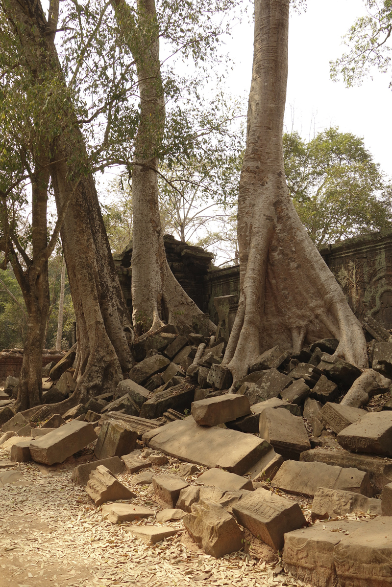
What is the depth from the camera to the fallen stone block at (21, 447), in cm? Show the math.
Edge pixels: (22, 437), (22, 462)
Physical size across the view ≈ 21.9 cm
Size in the image = 462 − 437 = 25 px
Focal length ≈ 420 px
Distance from the camera = focal length × physical size ÷ size in the image = 420 × 21.9 ÷ 25 = 367.9 cm
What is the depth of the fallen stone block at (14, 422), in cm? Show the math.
Edge pixels: (3, 432), (23, 416)
Physical size across the view ≈ 32.0 cm
Size in the image = √((23 − 3)² + (432 − 416)²) = 26 px
Distance from the camera = focal length × physical size ÷ size in the image = 420 × 32.0 ÷ 26 = 516.9 cm
